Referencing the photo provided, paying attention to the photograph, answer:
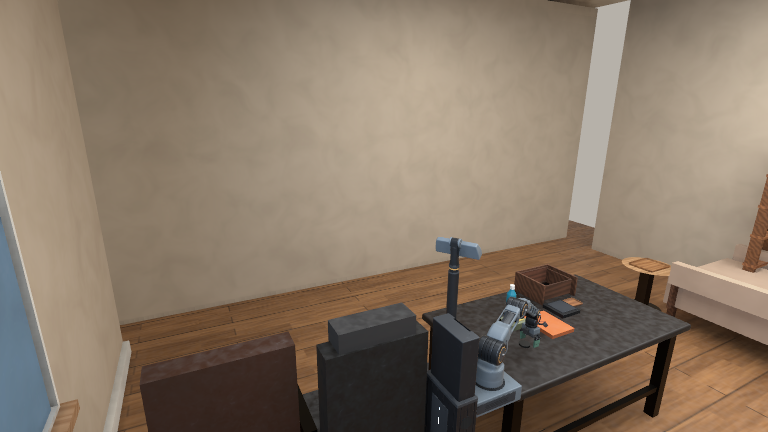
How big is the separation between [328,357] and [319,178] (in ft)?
10.848

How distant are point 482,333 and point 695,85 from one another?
453.2 cm

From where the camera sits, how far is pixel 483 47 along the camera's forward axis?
5266 mm

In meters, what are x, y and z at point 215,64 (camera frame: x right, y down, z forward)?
(-1.653, -1.486, 3.939)

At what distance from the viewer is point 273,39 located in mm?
4116

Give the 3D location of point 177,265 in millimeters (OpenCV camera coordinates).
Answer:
(-2181, 523, 4242)

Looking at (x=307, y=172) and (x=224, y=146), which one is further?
(x=307, y=172)

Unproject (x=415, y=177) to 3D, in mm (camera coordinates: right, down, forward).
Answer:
(415, -507, 5294)

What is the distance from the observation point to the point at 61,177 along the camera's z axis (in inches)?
96.92

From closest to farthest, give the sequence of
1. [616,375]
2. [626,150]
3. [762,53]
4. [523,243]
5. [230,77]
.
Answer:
[616,375] < [230,77] < [762,53] < [626,150] < [523,243]

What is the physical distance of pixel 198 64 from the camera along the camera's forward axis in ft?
12.712

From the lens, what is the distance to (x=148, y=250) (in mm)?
4082

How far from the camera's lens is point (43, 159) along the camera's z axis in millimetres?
2185

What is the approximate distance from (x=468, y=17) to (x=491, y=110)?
1.235 metres

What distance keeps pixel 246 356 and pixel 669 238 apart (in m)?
5.734

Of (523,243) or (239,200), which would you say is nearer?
(239,200)

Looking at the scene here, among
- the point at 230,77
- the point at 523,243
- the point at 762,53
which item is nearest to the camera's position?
the point at 230,77

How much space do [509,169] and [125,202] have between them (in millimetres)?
4891

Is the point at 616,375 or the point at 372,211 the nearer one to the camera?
the point at 616,375

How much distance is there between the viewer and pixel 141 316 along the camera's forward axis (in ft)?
13.804

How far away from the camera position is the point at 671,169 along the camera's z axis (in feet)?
17.171

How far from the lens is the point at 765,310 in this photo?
11.195 feet

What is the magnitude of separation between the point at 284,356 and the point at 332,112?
132.76 inches
